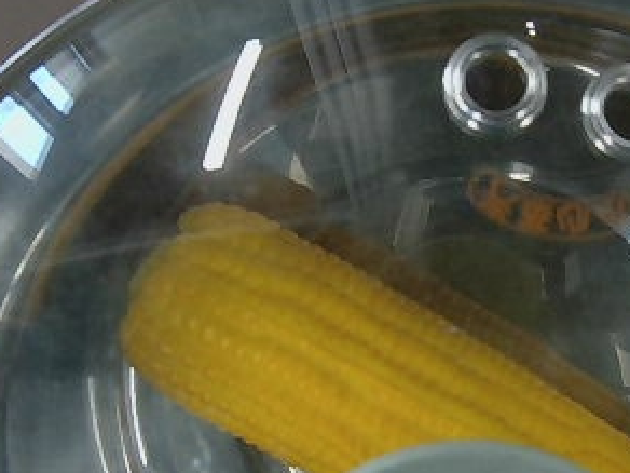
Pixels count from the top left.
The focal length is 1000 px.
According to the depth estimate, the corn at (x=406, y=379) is 23.6 cm from the camera.
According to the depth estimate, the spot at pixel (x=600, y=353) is 26.2 cm from the camera.
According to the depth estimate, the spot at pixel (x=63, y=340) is 22.5 cm from the camera.
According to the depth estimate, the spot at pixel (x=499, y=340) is 25.8 cm from the camera.
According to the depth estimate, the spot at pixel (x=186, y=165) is 21.8 cm from the camera.
